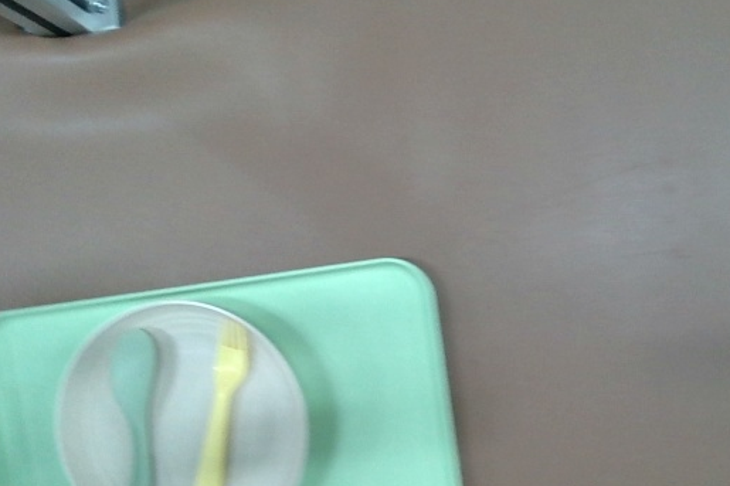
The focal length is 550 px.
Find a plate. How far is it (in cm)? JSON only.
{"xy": [267, 441], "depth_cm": 43.3}
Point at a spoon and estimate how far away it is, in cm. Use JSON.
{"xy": [135, 354], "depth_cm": 41.9}
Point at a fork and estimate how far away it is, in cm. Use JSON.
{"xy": [233, 354], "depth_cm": 42.6}
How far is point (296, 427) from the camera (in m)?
0.431
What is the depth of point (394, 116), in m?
0.420
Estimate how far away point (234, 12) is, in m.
0.423
